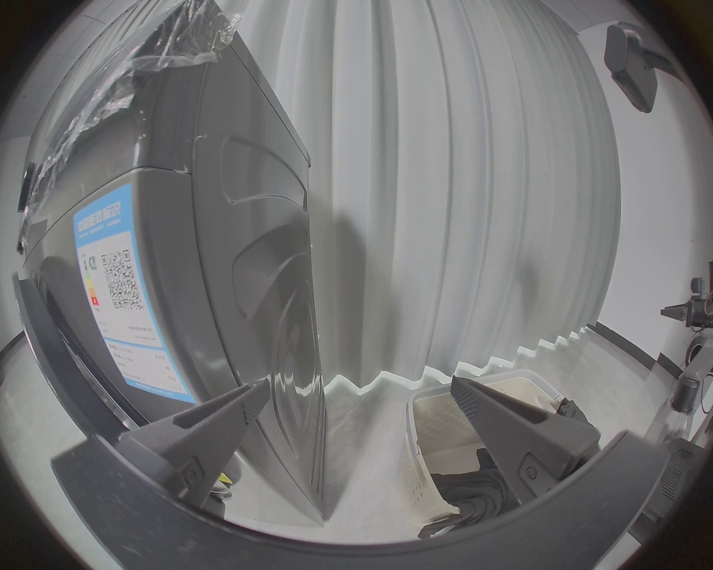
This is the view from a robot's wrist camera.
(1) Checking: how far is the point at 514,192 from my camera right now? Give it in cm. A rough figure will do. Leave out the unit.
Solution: 57
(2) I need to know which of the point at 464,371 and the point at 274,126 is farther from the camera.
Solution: point at 464,371
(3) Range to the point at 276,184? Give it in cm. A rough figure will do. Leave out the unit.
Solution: 19
